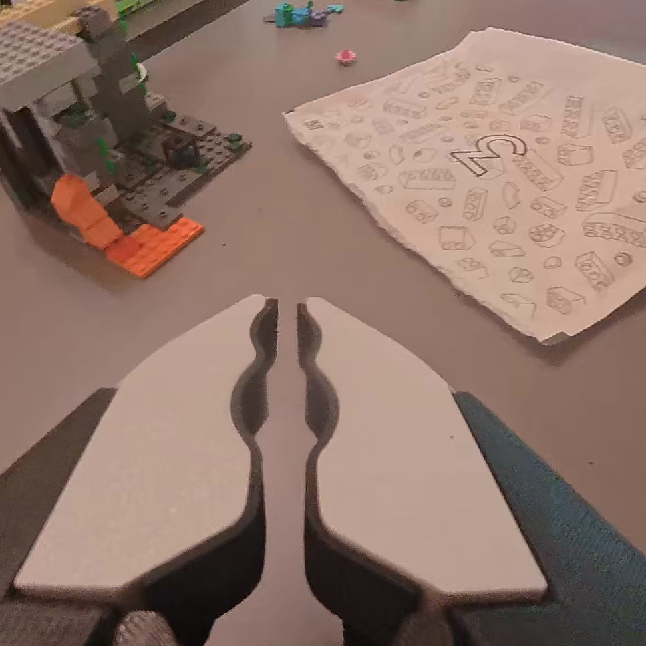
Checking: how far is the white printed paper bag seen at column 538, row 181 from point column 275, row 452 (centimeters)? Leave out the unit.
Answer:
20.5
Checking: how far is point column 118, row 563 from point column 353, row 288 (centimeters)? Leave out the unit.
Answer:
21.8
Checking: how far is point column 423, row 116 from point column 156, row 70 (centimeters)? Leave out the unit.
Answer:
24.1
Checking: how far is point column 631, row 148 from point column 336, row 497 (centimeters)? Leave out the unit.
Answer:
29.4
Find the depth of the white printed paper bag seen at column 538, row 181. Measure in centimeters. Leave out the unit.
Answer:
30.0
